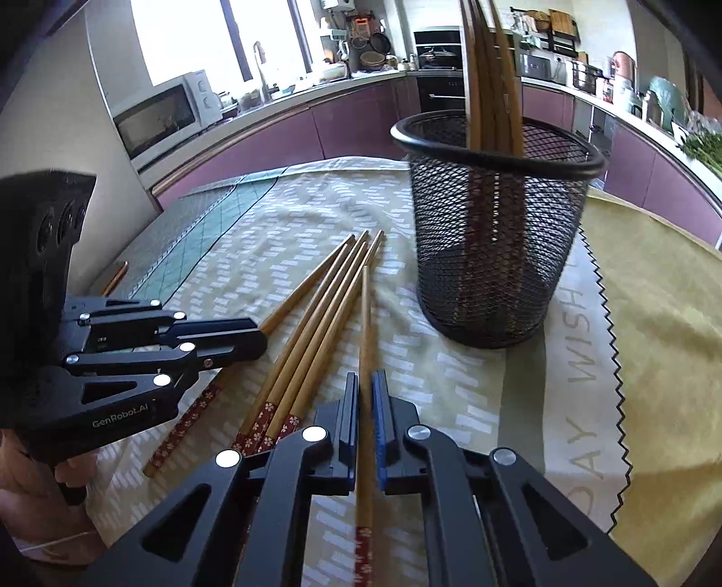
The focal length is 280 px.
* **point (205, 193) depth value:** 0.373 meters
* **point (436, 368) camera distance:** 0.123 meters
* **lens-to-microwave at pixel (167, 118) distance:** 0.527 meters
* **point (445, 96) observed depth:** 1.546 meters
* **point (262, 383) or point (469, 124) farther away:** point (262, 383)
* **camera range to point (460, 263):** 0.100 meters
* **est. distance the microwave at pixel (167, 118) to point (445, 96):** 1.891 meters
